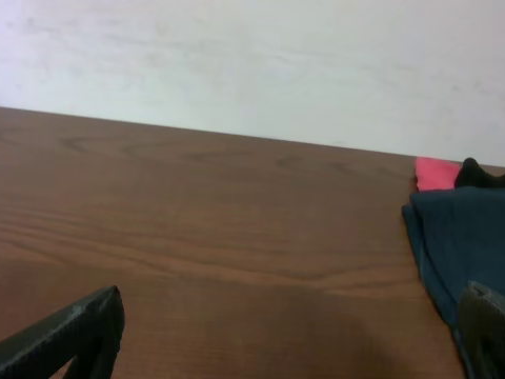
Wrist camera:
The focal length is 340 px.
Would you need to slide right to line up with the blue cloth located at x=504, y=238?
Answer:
yes
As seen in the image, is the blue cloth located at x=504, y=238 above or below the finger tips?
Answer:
above
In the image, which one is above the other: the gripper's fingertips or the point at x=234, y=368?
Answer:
the gripper's fingertips
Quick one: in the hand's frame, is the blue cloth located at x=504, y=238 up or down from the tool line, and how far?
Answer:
down 4.8 inches
